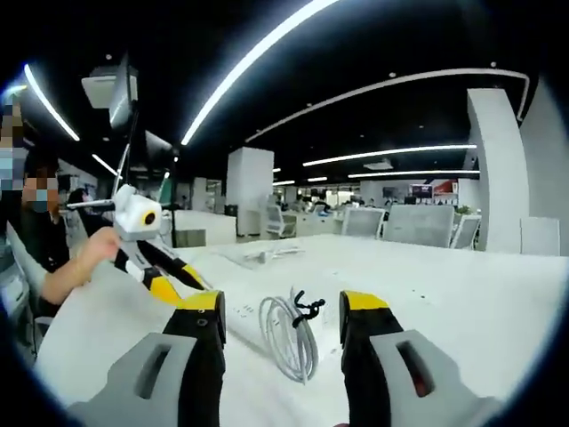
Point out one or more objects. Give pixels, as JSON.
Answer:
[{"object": "cable", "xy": [289, 335]}]

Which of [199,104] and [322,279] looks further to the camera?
[199,104]

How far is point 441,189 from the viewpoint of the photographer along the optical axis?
345.1 centimetres

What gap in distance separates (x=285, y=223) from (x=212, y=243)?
1607 millimetres

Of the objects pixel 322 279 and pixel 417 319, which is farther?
pixel 322 279

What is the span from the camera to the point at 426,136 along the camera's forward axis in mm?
3012

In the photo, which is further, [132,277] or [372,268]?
[372,268]

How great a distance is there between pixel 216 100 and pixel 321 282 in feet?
10.10

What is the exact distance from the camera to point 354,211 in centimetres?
173.9

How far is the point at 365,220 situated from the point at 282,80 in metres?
2.32

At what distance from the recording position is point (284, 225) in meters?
3.27

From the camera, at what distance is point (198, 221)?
2.06m

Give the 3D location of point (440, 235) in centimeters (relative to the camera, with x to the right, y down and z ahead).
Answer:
(81.4, 11.7, 72.0)

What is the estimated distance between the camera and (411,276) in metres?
0.38

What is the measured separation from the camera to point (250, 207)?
15.848 ft

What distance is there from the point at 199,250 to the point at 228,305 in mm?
450

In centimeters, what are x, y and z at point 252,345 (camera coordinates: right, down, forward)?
(-3.8, 16.1, 18.4)

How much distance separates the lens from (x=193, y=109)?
293.5cm
